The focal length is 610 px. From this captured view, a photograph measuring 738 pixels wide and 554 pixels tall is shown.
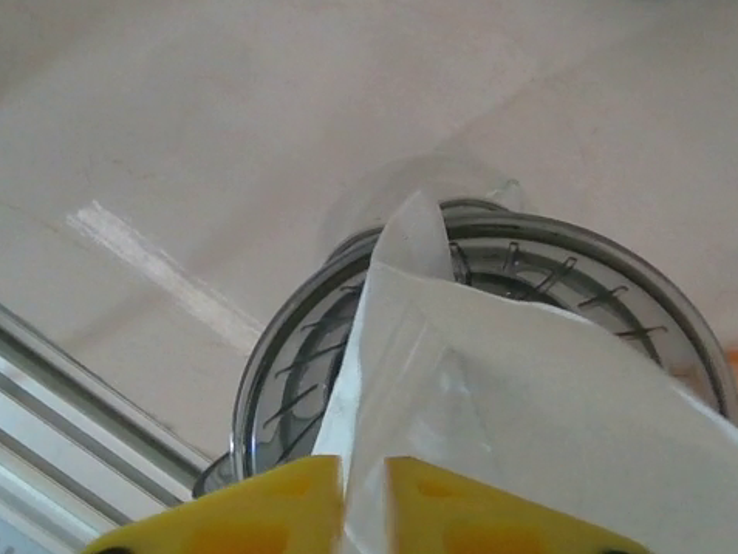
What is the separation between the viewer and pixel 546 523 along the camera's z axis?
0.229ft

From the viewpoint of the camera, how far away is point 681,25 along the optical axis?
10.87 inches

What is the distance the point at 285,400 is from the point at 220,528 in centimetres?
6.4

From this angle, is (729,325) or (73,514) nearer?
(729,325)

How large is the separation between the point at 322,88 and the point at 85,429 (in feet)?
0.751

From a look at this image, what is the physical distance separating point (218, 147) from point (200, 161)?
1.2 centimetres

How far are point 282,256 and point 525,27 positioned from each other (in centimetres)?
16.0

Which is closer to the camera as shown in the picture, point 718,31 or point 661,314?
point 661,314

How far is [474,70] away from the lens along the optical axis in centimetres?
28.5

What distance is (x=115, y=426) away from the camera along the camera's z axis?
33.8cm

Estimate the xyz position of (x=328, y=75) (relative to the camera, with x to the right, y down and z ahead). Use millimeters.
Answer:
(-19, -96, 288)

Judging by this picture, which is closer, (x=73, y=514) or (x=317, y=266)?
(x=317, y=266)

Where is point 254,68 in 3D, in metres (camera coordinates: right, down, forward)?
(-0.055, -0.100, 0.289)

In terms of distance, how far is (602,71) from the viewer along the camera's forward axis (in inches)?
11.11

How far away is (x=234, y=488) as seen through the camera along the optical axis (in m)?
0.078

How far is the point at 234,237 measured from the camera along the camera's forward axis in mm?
309

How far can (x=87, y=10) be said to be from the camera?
11.23 inches

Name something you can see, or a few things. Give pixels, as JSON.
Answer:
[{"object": "coffee filter", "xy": [560, 421]}]
